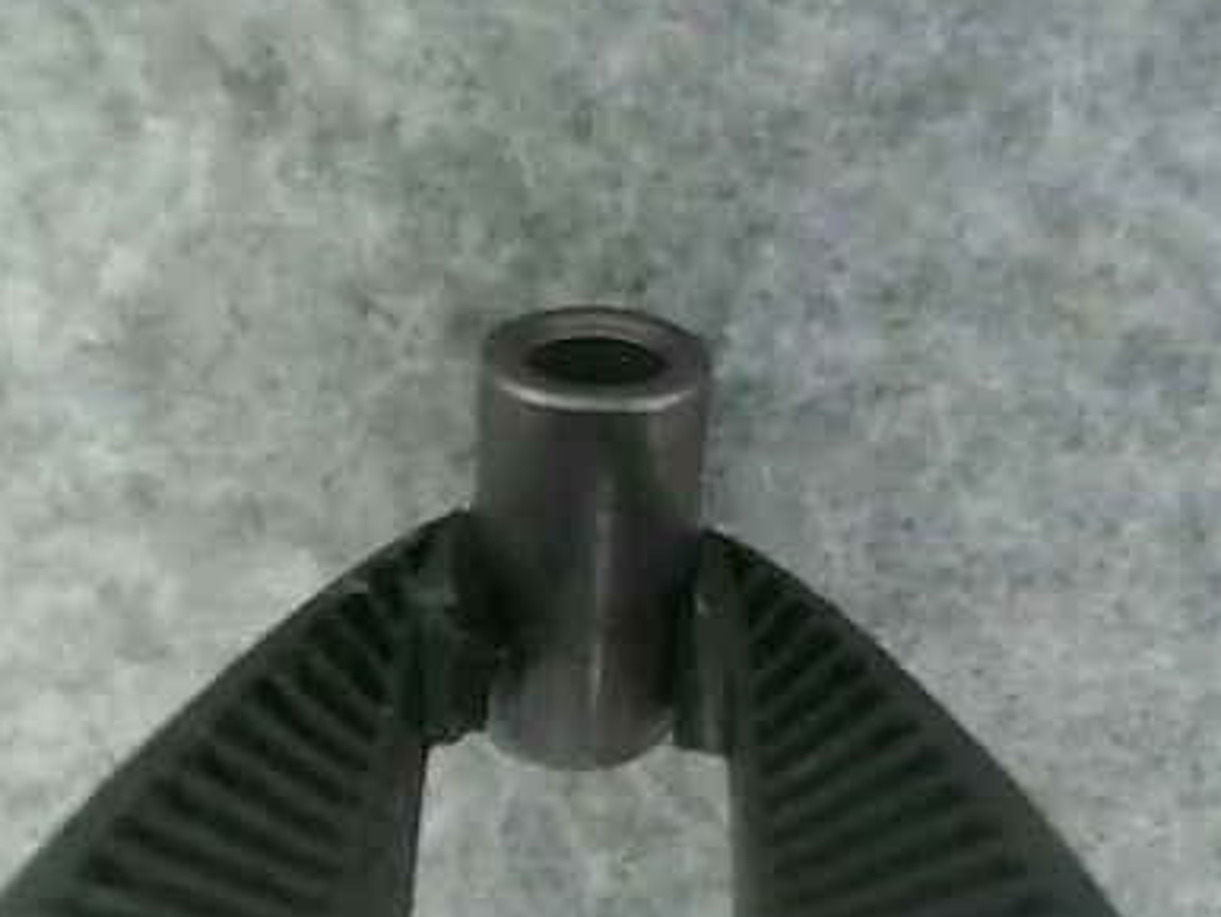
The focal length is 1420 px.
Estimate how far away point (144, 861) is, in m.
0.086
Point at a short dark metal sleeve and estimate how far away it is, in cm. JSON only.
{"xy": [588, 483], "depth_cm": 11.2}
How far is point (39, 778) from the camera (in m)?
0.145
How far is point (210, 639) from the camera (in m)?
0.141
